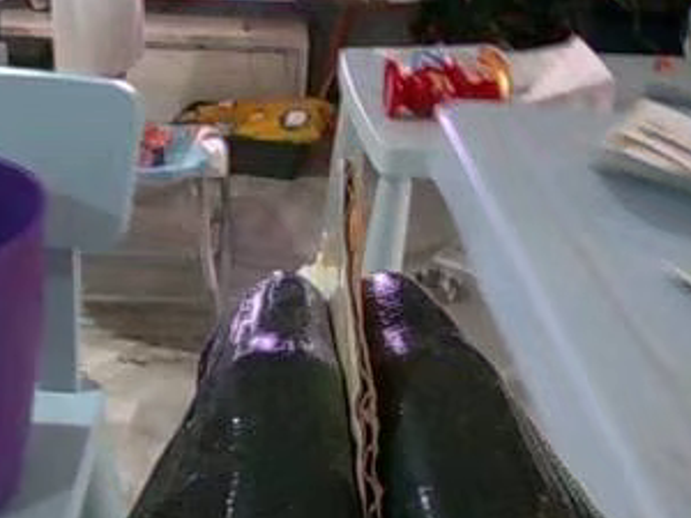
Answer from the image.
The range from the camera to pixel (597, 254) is 41.9 cm.
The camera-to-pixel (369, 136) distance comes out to 135.0 cm.
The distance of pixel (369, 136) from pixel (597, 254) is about 94.9 cm.
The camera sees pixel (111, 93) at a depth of 93.2 cm.
